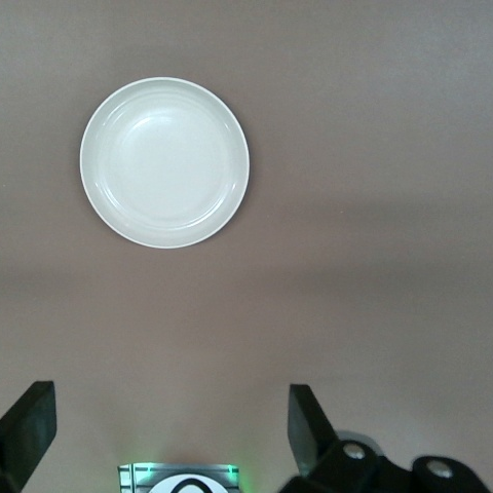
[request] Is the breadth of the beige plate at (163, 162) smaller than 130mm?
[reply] no
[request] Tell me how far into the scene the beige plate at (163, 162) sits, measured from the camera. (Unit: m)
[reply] about 0.483m
